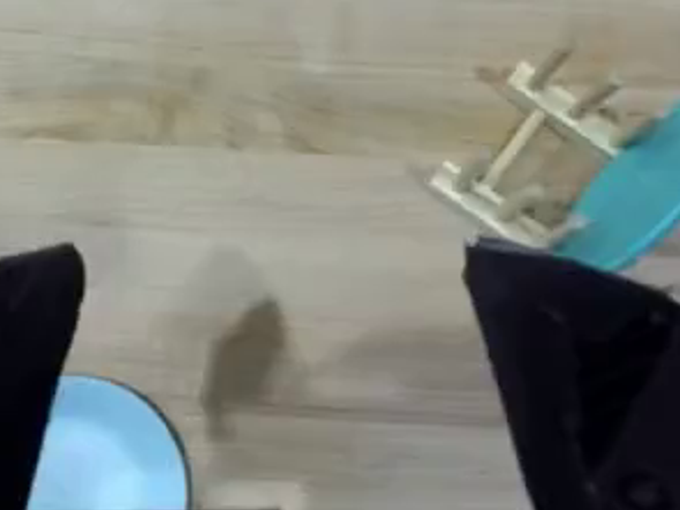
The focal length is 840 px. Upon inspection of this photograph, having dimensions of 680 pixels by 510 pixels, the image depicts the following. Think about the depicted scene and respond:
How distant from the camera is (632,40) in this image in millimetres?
466

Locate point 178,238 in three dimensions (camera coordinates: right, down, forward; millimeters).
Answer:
(-85, -9, 436)

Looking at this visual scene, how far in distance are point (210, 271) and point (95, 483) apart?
118mm

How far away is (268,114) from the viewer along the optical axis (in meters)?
0.45

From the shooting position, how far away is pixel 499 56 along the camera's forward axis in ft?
1.51

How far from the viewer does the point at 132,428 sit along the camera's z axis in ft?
1.36

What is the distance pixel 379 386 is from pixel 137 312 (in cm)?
12.8

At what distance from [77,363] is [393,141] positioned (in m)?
0.20

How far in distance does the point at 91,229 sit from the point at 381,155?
15.8cm

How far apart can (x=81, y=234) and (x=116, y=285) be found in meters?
0.03

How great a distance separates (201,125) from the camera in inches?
17.58

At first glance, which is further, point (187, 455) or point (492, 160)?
point (492, 160)

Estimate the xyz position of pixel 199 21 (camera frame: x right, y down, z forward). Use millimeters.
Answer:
(-78, -129, 456)

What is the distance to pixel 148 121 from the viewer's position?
0.45m

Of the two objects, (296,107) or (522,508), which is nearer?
(522,508)

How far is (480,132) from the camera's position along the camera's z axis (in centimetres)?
45.4

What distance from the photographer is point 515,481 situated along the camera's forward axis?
42.5cm

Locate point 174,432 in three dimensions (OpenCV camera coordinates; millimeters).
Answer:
(-83, 88, 419)

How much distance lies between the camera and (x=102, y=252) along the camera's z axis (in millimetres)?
433

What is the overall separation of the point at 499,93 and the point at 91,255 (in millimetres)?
234
